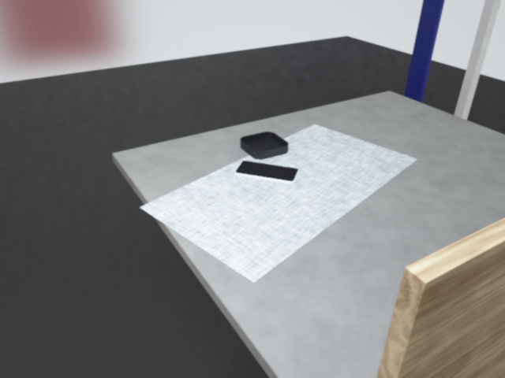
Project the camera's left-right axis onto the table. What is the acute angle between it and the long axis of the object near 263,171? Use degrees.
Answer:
17
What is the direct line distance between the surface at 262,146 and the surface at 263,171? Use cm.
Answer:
16
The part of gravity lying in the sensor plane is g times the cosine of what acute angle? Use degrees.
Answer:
31
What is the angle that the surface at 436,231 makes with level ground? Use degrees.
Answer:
0
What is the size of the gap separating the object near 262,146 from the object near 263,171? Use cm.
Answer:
3
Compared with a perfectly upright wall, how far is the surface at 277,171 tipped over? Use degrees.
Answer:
90
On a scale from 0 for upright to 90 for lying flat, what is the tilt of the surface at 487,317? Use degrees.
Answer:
0
